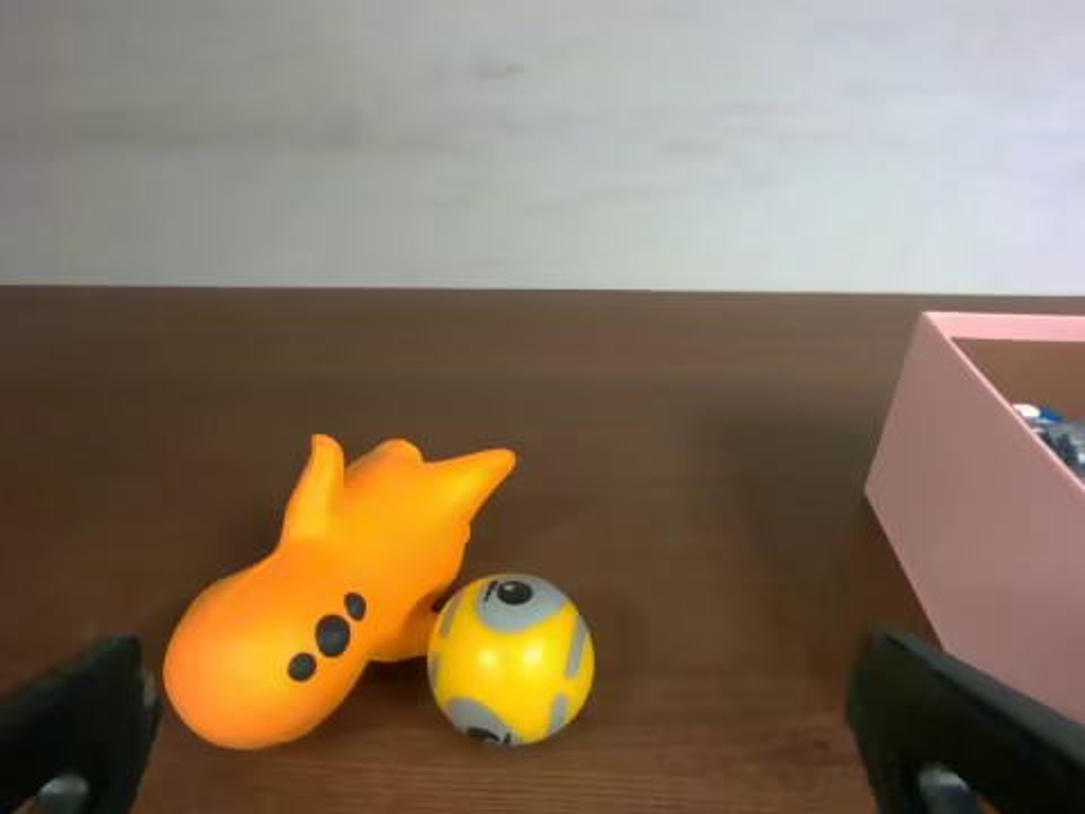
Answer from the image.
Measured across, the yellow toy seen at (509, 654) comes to 0.057 m.
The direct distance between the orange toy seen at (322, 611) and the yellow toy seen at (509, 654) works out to 0.064 m.
